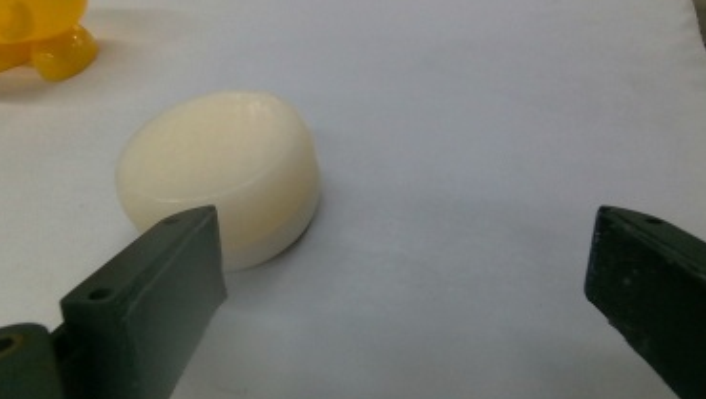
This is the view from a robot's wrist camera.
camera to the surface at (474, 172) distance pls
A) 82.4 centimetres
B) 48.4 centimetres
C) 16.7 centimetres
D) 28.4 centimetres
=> C
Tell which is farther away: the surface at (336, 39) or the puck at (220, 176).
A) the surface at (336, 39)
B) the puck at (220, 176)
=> A
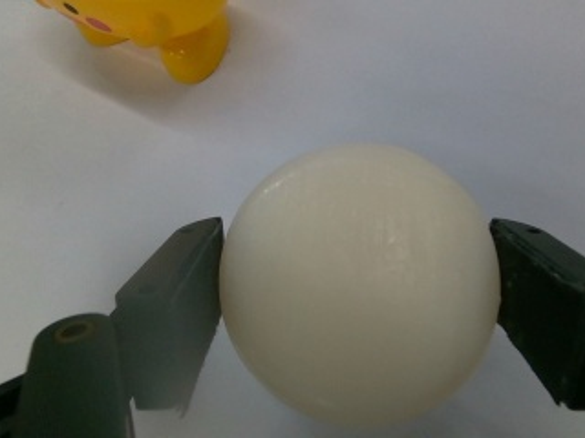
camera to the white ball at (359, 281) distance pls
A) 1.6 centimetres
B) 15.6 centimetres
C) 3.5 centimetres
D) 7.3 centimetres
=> D
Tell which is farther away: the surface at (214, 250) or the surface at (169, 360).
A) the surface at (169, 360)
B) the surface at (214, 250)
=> B
